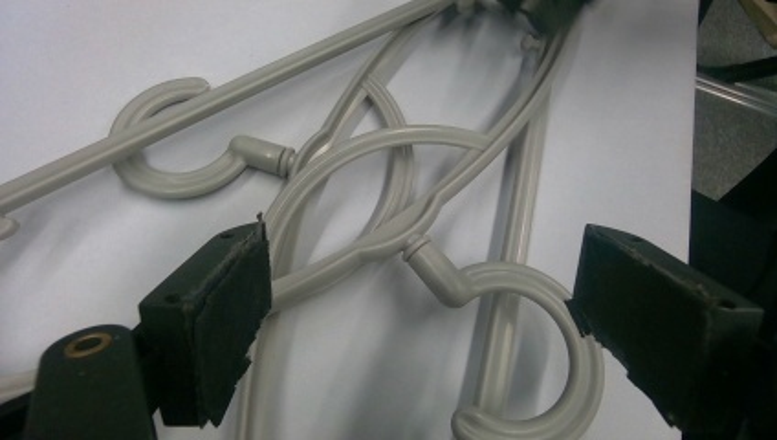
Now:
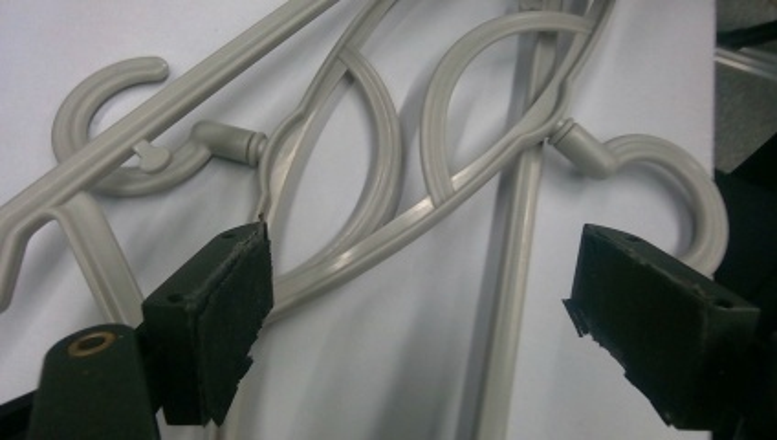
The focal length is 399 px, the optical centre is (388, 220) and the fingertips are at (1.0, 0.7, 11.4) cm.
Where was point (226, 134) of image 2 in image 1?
[260, 148]
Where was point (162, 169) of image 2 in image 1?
[201, 176]
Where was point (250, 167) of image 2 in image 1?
[280, 178]
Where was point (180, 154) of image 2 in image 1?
[218, 164]
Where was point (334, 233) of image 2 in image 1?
[352, 239]
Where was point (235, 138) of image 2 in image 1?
[268, 151]
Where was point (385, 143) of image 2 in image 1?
[400, 160]
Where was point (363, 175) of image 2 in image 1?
[380, 187]
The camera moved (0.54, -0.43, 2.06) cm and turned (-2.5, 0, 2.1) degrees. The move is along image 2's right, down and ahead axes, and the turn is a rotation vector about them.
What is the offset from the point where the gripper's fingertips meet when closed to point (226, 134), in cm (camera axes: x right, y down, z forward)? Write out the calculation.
Match in image 1: (260, 148)
Lens distortion: small
Without the rotation = (260, 148) rotated by (2.5, 0, -2.1) degrees = (256, 135)
Disparity in x = 256 − 226 = 30 px
Pixels from centre = 256 − 388 = -132 px
Depth = (focal length × move right − pixels from centre × move ahead) / disparity = (399 × 0.54 − (-132) × 2.06) / 30 = (215.46 − (-271.92)) / 30 = 487.38 / 30 = 16.2 cm
Right of the camera = (x − centre x) × depth / focal length = (226 − 388) × 16.2 / 399 = -6.6 cm
Down from the camera = (y − centre y) × depth / focal length = (134 − 220) × 16.2 / 399 = -3.5 cm
Offset = (right, down, depth) − fingertips = (-6.6, -3.5, 16.2) − (1.0, 0.7, 11.4) = (-7.6, -4.2, 4.8) cm
Would the fingertips close on that exact spot? no
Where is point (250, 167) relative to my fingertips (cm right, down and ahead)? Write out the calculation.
Match in image 1: (280, 178)
Lens distortion: small
Without the rotation = (280, 178) rotated by (2.5, 0, -2.1) degrees = (278, 164)
Disparity in x = 278 − 250 = 28 px
Pixels from centre = 278 − 388 = -110 px
Depth = (focal length × move right − pixels from centre × move ahead) / disparity = (399 × 0.54 − (-110) × 2.06) / 28 = (215.46 − (-226.6)) / 28 = 442.06 / 28 = 15.8 cm
Right of the camera = (x − centre x) × depth / focal length = (250 − 388) × 15.8 / 399 = -5.5 cm
Down from the camera = (y − centre y) × depth / focal length = (167 − 220) × 15.8 / 399 = -2.1 cm
Offset = (right, down, depth) − fingertips = (-5.5, -2.1, 15.8) − (1.0, 0.7, 11.4) = (-6.5, -2.8, 4.4) cm
Would the fingertips close on that exact spot? no
